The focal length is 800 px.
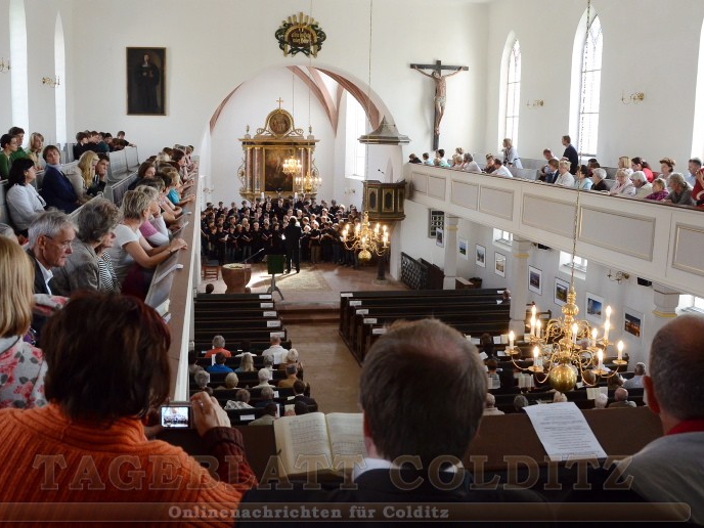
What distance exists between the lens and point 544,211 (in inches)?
594

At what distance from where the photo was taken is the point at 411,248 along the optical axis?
24.9 metres

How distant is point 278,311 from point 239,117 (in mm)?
13598

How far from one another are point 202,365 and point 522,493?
411 inches

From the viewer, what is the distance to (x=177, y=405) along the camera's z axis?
226 cm

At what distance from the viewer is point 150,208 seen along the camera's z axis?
19.1 feet

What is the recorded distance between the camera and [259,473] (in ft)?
8.67

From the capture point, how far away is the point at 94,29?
21.0 meters

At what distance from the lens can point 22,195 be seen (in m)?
7.23

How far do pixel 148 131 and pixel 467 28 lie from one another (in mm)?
9530

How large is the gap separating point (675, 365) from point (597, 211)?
38.6 ft

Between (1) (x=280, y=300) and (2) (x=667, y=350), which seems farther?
(1) (x=280, y=300)

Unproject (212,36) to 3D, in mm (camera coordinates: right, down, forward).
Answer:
(-3787, -6172, 21704)

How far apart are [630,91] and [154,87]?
12.3m

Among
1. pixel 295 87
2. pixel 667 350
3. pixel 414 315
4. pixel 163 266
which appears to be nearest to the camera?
pixel 667 350

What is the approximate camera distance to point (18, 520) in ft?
5.65

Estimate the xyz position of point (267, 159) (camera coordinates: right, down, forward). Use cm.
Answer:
(-321, -399, 3050)

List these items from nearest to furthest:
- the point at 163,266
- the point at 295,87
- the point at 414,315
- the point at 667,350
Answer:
the point at 667,350
the point at 163,266
the point at 414,315
the point at 295,87

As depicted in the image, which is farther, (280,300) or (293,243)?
(293,243)

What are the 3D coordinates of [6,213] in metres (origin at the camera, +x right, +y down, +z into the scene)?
(-3.37, -0.49, 7.78)

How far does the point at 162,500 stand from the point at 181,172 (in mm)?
11726

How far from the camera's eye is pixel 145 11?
2128cm

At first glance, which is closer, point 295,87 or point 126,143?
point 126,143
